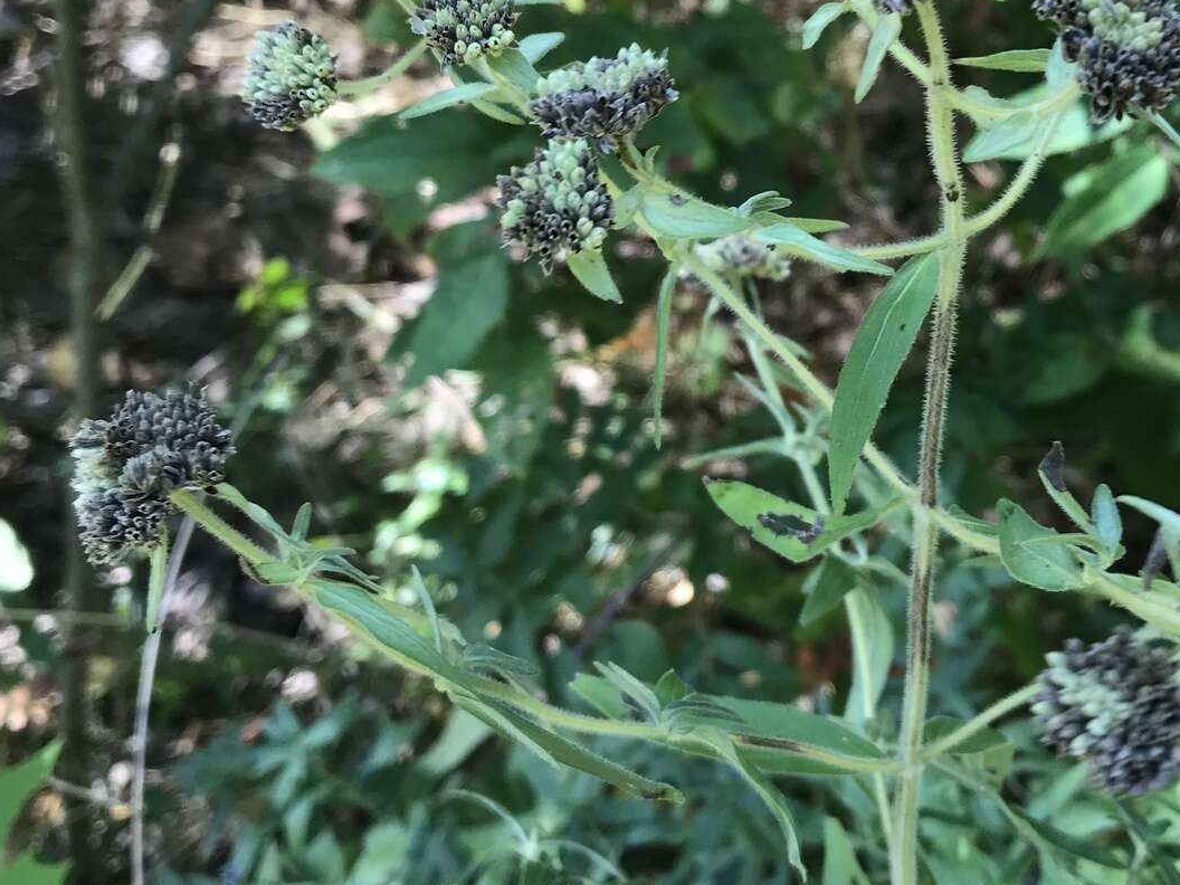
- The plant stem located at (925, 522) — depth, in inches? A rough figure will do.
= 12
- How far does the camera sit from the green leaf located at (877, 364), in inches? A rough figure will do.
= 11
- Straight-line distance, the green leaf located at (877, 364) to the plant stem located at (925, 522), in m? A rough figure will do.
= 0.04
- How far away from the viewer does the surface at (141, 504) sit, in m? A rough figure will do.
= 0.30
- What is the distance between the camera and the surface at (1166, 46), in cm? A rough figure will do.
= 28
